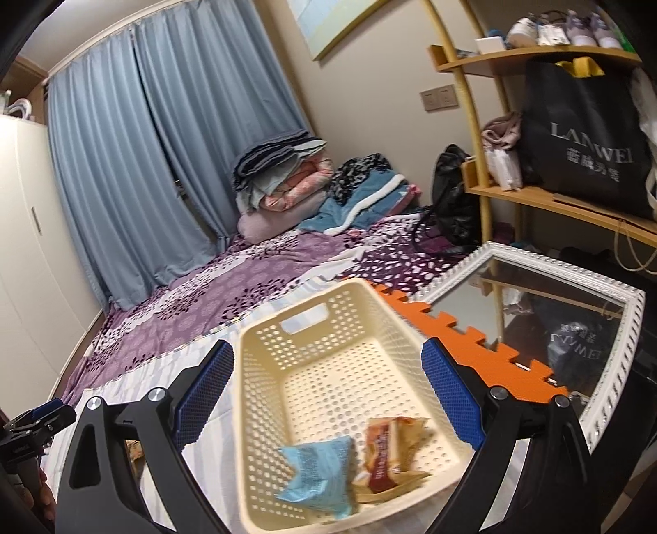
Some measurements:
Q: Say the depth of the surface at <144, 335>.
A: Roughly 90.1 centimetres.
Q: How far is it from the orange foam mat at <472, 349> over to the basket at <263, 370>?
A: Roughly 29.5 centimetres.
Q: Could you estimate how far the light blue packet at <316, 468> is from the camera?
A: Roughly 18.2 centimetres.
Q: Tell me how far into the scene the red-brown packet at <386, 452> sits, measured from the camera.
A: Roughly 18.3 centimetres.
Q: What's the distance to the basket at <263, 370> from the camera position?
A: Roughly 33.7 centimetres.
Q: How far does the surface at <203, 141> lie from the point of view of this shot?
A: Roughly 133.1 centimetres.
